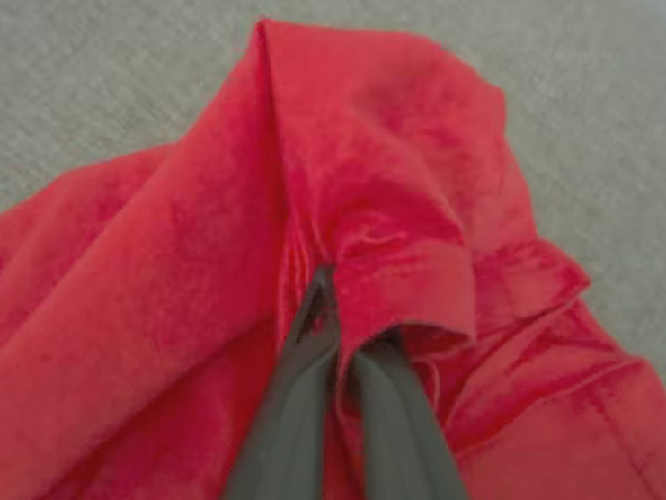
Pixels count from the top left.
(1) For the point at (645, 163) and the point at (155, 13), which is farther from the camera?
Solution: the point at (645, 163)
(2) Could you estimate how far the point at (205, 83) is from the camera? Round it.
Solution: approx. 5 inches
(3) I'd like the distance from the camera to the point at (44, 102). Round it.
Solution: approx. 4 inches
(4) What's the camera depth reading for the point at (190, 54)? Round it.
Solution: approx. 5 inches
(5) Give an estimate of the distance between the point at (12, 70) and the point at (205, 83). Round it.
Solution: approx. 2 inches
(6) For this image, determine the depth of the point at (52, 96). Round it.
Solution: approx. 4 inches
